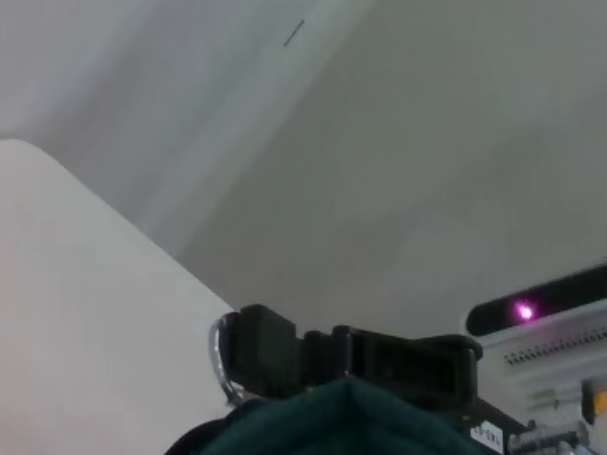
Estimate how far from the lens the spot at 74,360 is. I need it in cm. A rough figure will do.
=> 60
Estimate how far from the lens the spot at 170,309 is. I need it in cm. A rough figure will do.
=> 74
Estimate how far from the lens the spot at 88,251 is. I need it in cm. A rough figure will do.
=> 72
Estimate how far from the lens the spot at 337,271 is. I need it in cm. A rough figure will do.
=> 166
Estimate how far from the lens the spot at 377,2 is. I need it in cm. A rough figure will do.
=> 154
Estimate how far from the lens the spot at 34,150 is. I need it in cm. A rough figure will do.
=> 79
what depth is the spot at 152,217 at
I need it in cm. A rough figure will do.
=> 132
